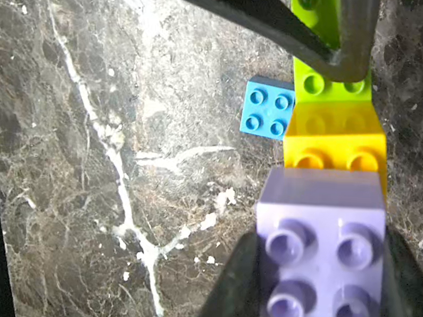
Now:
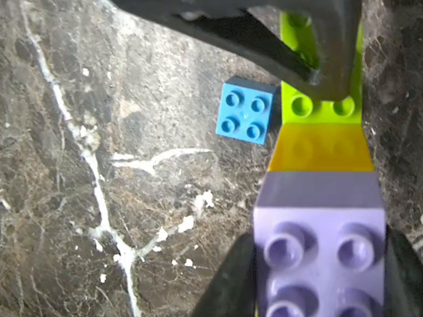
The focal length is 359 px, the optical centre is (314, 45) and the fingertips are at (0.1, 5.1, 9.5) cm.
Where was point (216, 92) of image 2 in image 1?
[238, 91]
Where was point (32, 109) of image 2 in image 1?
[58, 109]
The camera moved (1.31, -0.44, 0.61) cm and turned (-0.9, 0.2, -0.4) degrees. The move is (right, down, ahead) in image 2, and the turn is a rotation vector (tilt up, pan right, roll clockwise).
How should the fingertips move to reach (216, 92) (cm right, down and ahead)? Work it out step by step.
Same point in image 1: (238, 91)
Lens distortion: small
With the camera's turn undone = (238, 91) rotated by (0.9, -0.2, 0.4) degrees = (237, 85)
Disparity in x = 237 - 216 = 21 px
Pixels from centre = 237 - 314 = -77 px
Depth = (focal length * move right - pixels from centre * move ahead) / disparity = (359 * 1.31 - (-77) * 0.61) / 21 = (470.29 - (-46.97)) / 21 = 517.26 / 21 = 24.6 cm
Right of the camera ≈ -6.7 cm
Down from the camera ≈ 3.0 cm
Offset = (right, down, depth) - fingertips = (-6.7, 3.0, 24.6) - (0.1, 5.1, 9.5) = (-6.8, -2.1, 15.1) cm
Between the fingers? no
